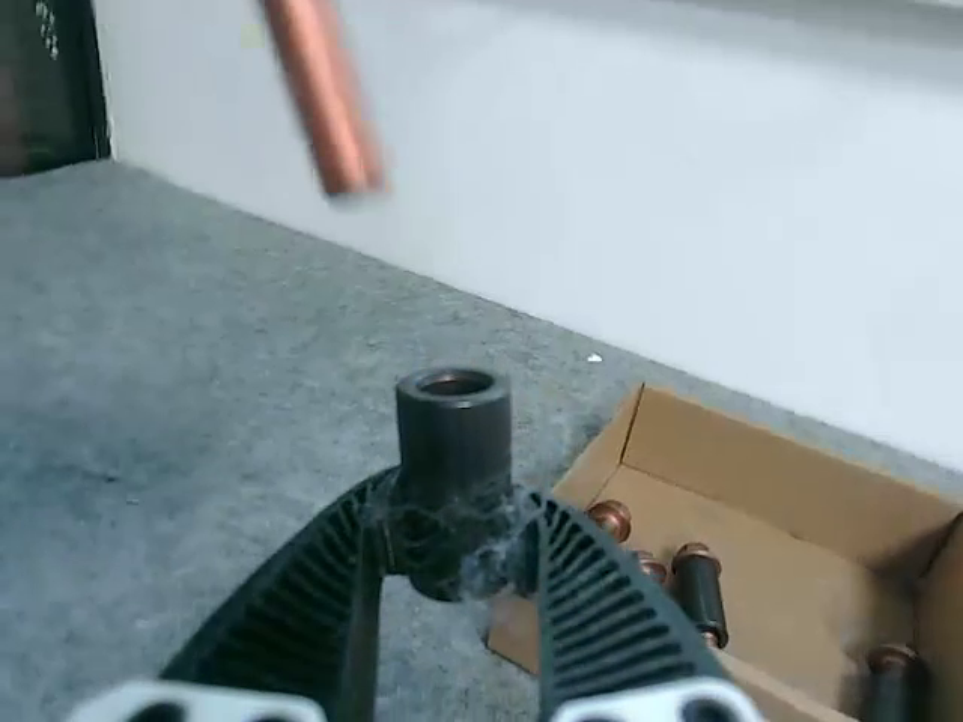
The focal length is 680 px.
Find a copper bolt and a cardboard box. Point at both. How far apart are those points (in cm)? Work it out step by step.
Copper bolt: pixel (610, 515), depth ≈ 30.2 cm
Cardboard box: pixel (840, 555), depth ≈ 32.7 cm
Gap across the image ≈ 11.7 cm
Depth gap = 32.7 − 30.2 = 2.5 cm
Total distance = √(gap across the image² + depth gap²) = √(11.7² + 2.5²) = 12.0 cm
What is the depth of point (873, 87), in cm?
37.1
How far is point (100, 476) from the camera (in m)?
0.303
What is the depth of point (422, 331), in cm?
47.4
